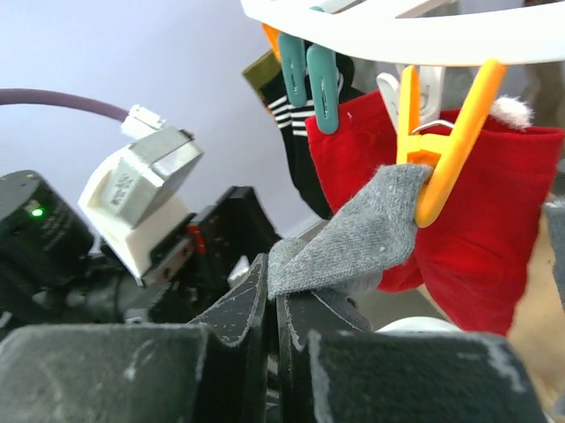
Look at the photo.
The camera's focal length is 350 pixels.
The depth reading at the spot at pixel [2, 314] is 21.5 centimeters.
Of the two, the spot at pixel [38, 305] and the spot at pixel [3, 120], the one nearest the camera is the spot at pixel [38, 305].
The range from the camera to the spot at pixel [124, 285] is 19.9 centimeters.
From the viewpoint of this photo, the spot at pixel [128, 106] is 56.4 centimeters away.
